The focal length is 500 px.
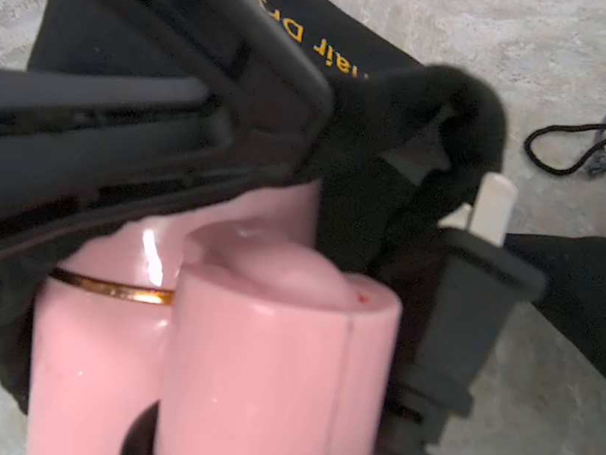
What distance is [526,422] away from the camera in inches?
10.27

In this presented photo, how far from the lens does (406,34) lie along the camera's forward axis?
0.351 metres

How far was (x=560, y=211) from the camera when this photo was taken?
30.7 cm

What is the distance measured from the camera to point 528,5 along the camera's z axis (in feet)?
1.207

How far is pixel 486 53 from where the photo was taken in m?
0.349

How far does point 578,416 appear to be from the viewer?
10.39 inches

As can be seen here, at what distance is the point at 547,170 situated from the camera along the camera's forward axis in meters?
0.315

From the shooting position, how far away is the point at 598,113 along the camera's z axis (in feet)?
1.103

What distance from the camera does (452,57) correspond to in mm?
346
